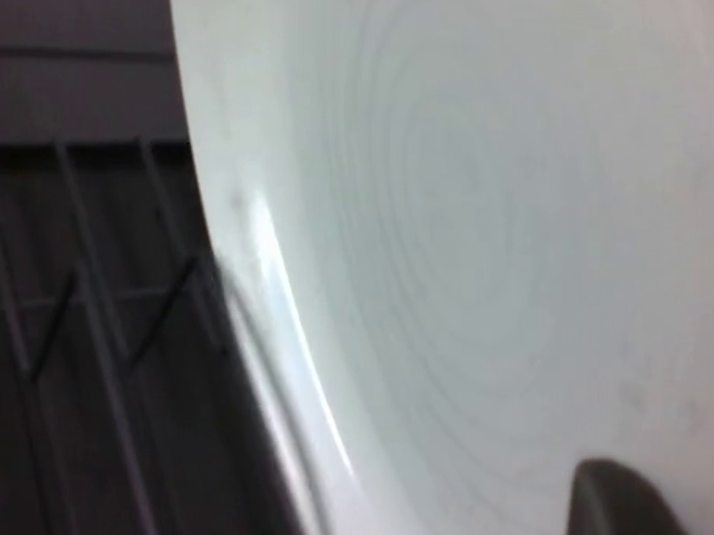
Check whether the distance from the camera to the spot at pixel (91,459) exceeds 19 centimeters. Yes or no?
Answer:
yes
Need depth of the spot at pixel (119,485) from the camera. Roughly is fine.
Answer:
29 centimeters
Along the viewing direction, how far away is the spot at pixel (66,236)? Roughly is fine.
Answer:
33 centimeters
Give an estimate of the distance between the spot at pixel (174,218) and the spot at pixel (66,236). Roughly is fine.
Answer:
4 centimeters
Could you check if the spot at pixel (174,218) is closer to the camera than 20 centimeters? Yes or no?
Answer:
no
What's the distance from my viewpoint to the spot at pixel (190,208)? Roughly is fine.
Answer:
36 centimeters
